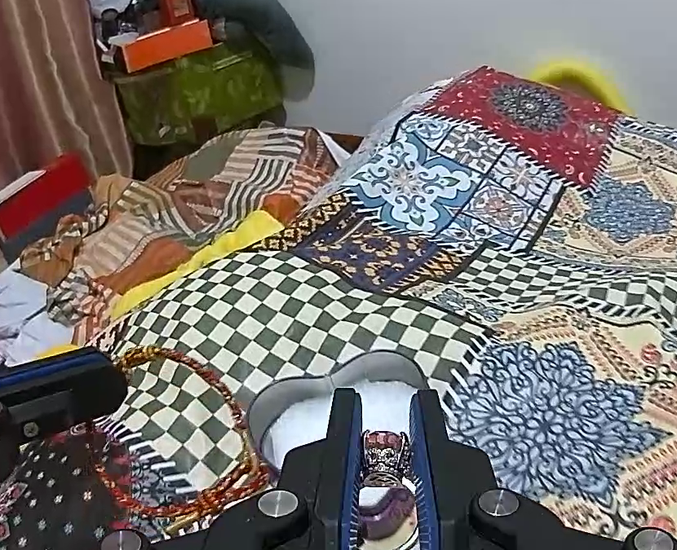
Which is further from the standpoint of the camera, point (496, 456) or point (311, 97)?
point (311, 97)

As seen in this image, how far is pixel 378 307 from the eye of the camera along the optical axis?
1.156 feet

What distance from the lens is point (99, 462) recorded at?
0.267 metres

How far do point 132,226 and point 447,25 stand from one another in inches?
41.21

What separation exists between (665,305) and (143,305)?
419 millimetres

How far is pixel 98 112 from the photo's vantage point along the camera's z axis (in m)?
1.631

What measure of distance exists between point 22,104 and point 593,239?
1804 mm

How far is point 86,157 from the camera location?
1.679m

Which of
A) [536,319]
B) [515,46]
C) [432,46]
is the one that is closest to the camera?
[536,319]

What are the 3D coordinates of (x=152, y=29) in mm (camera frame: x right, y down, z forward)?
(-600, -775, 1391)

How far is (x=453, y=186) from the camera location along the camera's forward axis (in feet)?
1.772

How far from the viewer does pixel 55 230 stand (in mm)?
1026

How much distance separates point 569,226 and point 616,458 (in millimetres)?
345

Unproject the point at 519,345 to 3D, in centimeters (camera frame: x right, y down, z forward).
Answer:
(11.2, 4.4, 29.8)

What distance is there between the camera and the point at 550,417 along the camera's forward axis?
0.845 ft

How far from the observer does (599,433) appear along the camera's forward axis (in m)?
0.243

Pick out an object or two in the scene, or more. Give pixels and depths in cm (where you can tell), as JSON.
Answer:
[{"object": "bracelet", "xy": [181, 363]}, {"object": "pink stone", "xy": [385, 451]}, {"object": "red box", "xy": [34, 204], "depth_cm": 107.0}]

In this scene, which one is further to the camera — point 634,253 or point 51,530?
point 634,253
